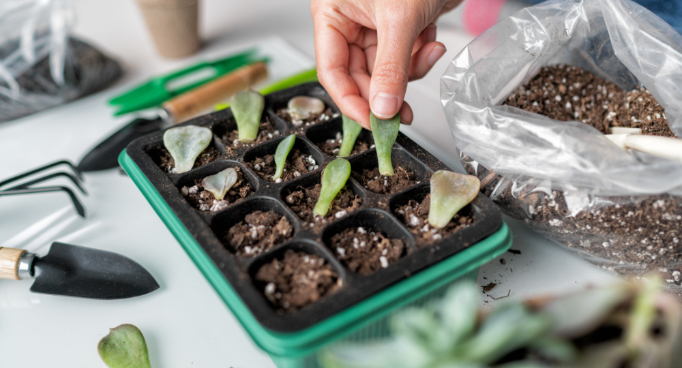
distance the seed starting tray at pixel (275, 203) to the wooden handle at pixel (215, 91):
177mm.
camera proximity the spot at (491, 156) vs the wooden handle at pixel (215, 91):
The spot at (491, 156).
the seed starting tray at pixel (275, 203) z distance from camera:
273mm.
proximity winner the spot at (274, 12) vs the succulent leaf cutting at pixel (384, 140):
The succulent leaf cutting at pixel (384, 140).
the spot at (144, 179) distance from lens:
280mm.
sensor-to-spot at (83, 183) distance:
355mm.
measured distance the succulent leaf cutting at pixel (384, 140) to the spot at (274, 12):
345mm.
